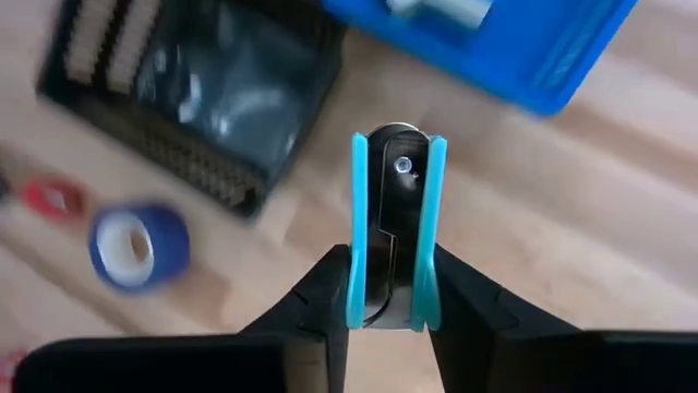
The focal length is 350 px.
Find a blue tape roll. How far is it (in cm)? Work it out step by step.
Position in the image: (158, 241)
Edge pixels: (90, 252), (189, 245)
Size in the image = √((189 − 90)² + (252 − 245)²) = 99 px
Real size ≈ 6.3 cm
Depth = focal length × real size / size in the image = 350 × 6.3 / 99 = 22.3 cm
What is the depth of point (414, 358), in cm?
21.3
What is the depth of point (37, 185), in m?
0.26
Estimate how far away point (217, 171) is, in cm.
20.8
